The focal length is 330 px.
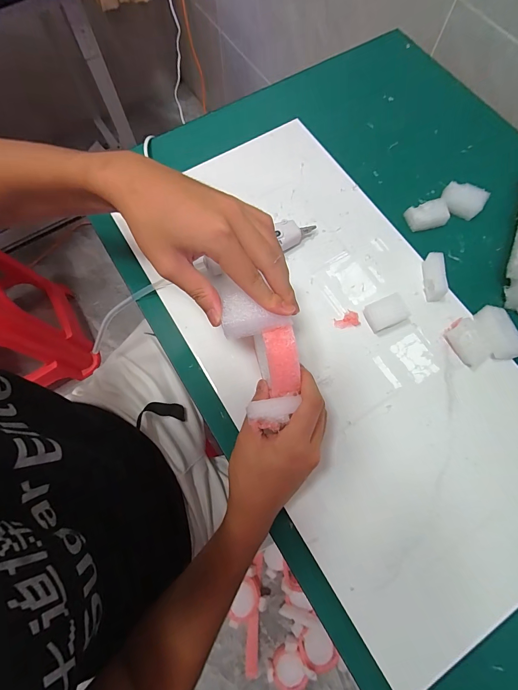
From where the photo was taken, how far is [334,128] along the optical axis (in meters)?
0.480

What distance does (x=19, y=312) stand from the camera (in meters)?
0.887

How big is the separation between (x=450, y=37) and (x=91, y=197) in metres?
0.648

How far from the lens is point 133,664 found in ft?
0.966

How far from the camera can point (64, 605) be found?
0.210m

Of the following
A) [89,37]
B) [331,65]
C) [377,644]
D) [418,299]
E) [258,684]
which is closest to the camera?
[377,644]

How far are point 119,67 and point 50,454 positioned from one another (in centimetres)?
168.1

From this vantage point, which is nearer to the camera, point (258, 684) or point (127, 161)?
point (127, 161)

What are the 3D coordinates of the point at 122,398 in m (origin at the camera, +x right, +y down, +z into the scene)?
(-0.215, 0.085, 0.514)

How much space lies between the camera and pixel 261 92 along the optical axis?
50.0 centimetres

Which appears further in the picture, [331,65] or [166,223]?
[331,65]

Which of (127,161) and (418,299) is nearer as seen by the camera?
(127,161)

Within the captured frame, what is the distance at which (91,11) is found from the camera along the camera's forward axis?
3.648ft

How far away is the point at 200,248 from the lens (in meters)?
0.225

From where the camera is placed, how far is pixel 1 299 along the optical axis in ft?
2.746

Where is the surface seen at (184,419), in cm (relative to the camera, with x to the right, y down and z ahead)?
(-12.0, 12.0, 52.2)

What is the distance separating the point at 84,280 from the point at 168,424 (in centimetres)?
104.8

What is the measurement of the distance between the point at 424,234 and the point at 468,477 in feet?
0.967

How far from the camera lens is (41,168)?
0.249m

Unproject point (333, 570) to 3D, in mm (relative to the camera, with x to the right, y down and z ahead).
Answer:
(69, 210, 303)

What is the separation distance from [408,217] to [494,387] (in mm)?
232

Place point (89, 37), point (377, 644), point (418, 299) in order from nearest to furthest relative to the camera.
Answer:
1. point (377, 644)
2. point (418, 299)
3. point (89, 37)

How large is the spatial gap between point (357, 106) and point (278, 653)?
1287 millimetres
